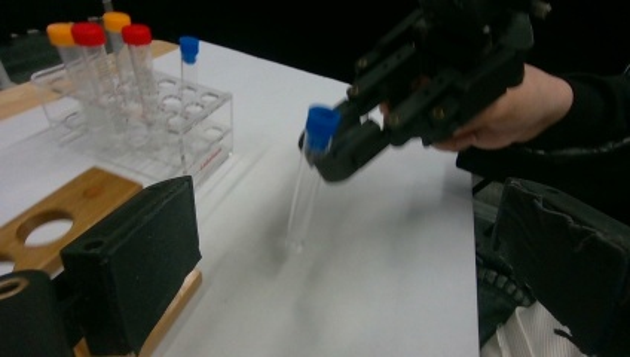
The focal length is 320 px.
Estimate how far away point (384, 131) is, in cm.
17.8
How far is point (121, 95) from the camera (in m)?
0.29
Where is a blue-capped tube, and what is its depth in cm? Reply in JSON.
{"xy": [320, 130], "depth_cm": 16.7}
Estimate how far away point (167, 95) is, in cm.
29.9
